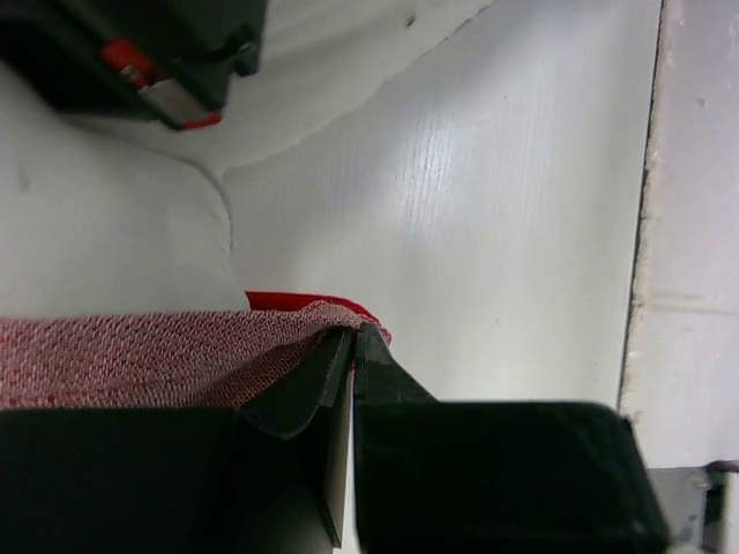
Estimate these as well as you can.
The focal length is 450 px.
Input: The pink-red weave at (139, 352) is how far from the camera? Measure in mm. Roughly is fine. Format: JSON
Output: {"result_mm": 122}
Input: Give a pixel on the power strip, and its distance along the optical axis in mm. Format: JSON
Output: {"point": null, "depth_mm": null}
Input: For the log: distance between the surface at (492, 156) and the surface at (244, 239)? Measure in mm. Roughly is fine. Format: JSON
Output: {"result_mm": 170}
